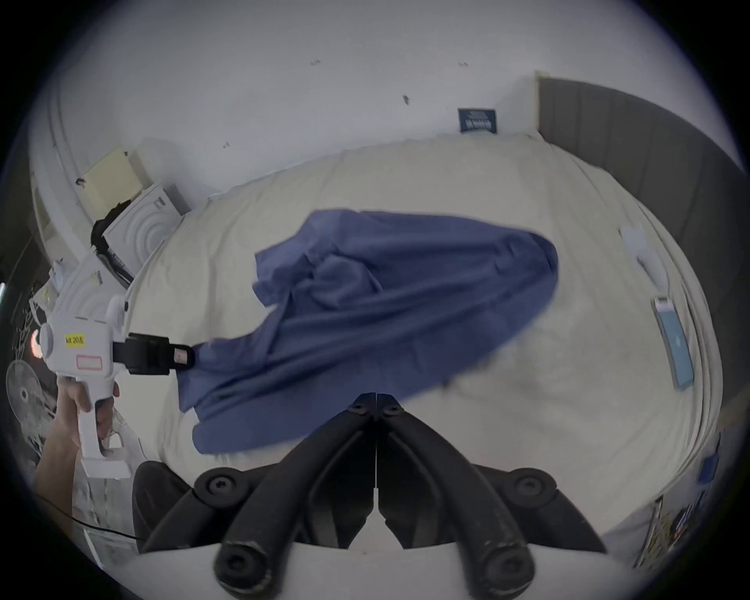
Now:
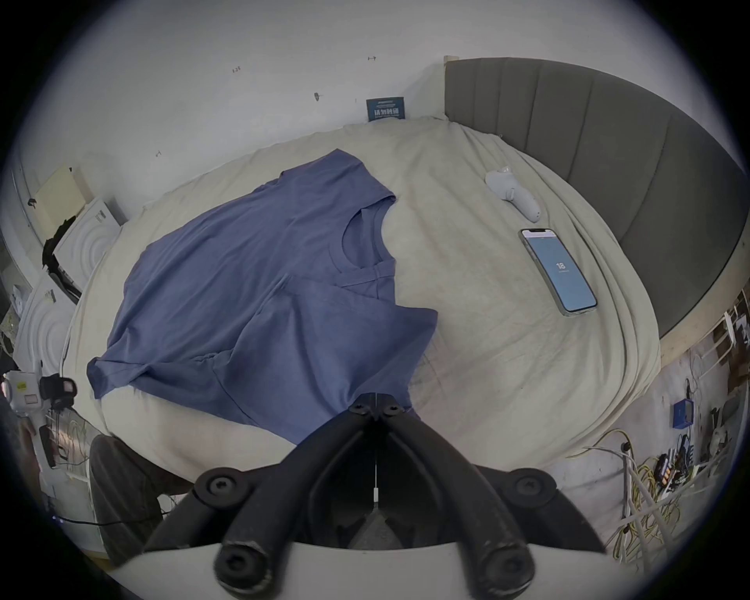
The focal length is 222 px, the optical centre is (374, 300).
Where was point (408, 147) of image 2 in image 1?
[532, 174]
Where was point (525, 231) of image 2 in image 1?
[656, 300]
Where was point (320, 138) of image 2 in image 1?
[418, 146]
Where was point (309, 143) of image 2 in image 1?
[408, 150]
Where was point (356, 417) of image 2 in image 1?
on the gripper
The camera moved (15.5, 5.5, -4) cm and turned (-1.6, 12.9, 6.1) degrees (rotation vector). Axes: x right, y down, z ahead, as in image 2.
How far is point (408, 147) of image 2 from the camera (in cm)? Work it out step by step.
Same point in image 1: (532, 174)
Lens distortion: too large to triangulate
Depth by eye ≈ 47.1 cm
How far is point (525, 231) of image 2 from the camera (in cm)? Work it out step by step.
Same point in image 1: (656, 300)
Lens distortion: too large to triangulate
Depth by eye ≈ 26.9 cm
